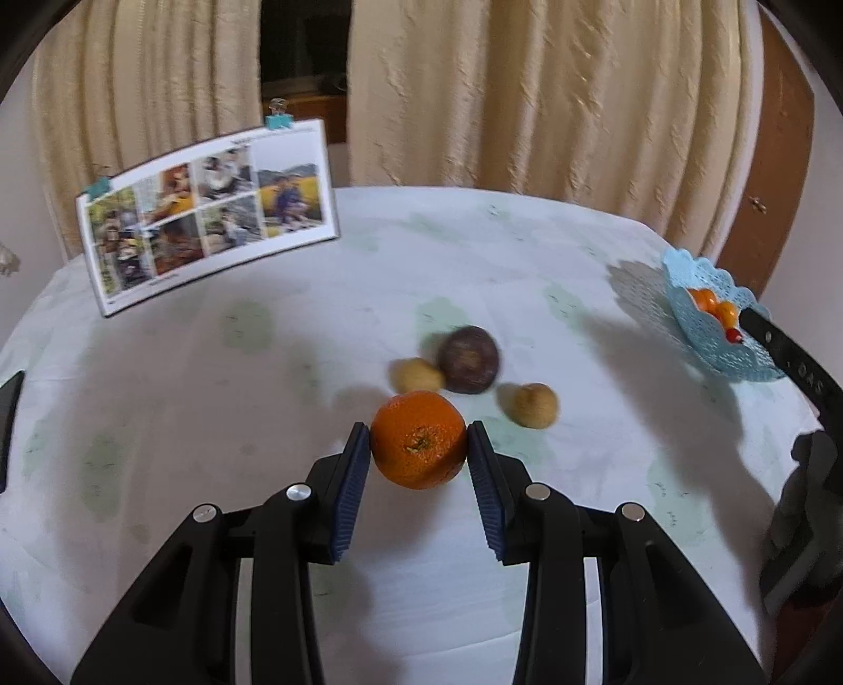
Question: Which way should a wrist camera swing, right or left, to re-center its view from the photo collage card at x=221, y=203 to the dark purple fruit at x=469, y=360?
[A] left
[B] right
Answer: B

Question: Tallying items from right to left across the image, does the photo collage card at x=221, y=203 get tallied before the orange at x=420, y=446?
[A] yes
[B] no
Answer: B

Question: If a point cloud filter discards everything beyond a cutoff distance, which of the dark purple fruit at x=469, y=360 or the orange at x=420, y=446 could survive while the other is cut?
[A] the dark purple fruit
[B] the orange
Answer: B

